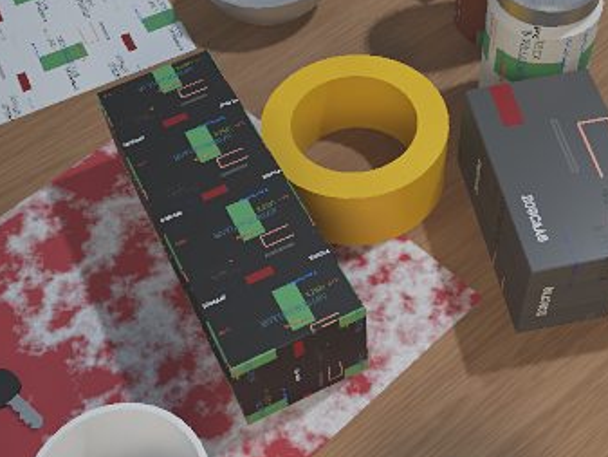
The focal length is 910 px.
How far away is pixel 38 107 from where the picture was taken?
637mm

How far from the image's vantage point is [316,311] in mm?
447

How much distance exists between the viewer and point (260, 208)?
19.13 inches

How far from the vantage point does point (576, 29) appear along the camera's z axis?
1.685ft

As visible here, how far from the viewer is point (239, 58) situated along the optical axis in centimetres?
64.9

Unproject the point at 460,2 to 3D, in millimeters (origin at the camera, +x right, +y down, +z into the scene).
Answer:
(106, -153, 618)

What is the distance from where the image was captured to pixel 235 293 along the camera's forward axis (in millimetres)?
457

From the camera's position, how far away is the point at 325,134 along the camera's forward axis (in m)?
0.601

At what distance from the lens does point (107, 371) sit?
0.514 meters

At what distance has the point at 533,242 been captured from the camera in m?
0.464
